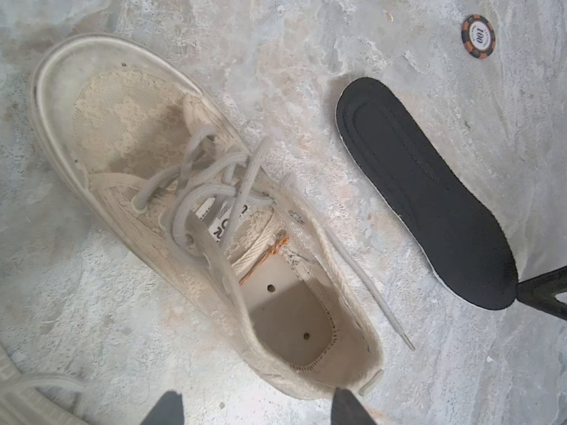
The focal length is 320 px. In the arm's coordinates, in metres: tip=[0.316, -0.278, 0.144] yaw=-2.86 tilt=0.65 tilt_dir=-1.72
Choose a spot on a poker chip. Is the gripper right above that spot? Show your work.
Poker chip: at (478, 42)
Where the gripper would land: (203, 320)
Offset right in the picture ≈ 0.257 m
Offset up in the picture ≈ 0.233 m
Picture right, in the arm's axes = (cos(yaw), sin(yaw)) = (cos(-2.86), sin(-2.86)) = (-0.961, -0.278)
Picture up, in the arm's axes = (-sin(yaw), cos(yaw)) = (0.278, -0.961)
Move = offset right · picture right + offset up · picture up = 0.257 · (-0.961, -0.278) + 0.233 · (0.278, -0.961) = (-0.182, -0.295) m
Goal = tip + move = (0.316, -0.278) + (-0.182, -0.295) = (0.134, -0.573) m
Length of the move = √((-0.182)² + (-0.295)²) = 0.347 m
Lined up (within 0.02 m)? 0.347 ≥ 0.02, so no
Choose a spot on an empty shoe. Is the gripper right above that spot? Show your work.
Empty shoe: at (202, 216)
Where the gripper would land: (203, 320)
Offset right in the picture ≈ -0.011 m
Offset up in the picture ≈ 0.057 m
Picture right, in the arm's axes = (cos(yaw), sin(yaw)) = (cos(-2.86), sin(-2.86)) = (-0.961, -0.278)
Picture up, in the arm's axes = (-sin(yaw), cos(yaw)) = (0.278, -0.961)
Move = offset right · picture right + offset up · picture up = -0.011 · (-0.961, -0.278) + 0.057 · (0.278, -0.961) = (0.026, -0.052) m
Goal = tip + move = (0.316, -0.278) + (0.026, -0.052) = (0.342, -0.330) m
Length of the move = √(0.026² + (-0.052)²) = 0.058 m
Lined up (within 0.02 m)? 0.058 ≥ 0.02, so no
